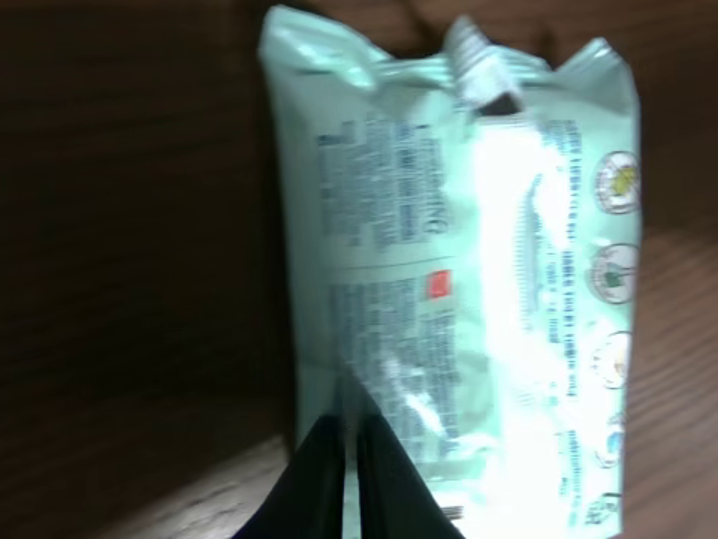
Find the depth of the surface at (702, 298). Roughly is fine. Spell it out. One hundred seventy-one millimetres.
For this image, is the camera closer to the surface at (558, 430) or not, when compared with the surface at (8, 93)? Write 1 for yes and 0 for no. 0
Report the depth difference of the surface at (717, 123) with respect to the surface at (150, 95). Roughly is fine. Spell it out. Eighty-two millimetres.
Judge whether the surface at (379, 132) lies more than 60 millimetres away from the camera. Write 1 for yes and 0 for no. 1
Checking: how far is the surface at (8, 93) from the surface at (717, 123)? Roughly is fine. Spell it out. Two hundred four millimetres.
Tell me how far it is between the surface at (120, 142) and the surface at (150, 95). Roughly is fine. Spell it out. Ten millimetres.
How far off is the surface at (558, 430) from the surface at (702, 298)? Roughly is fine. Spell it out. One hundred six millimetres.
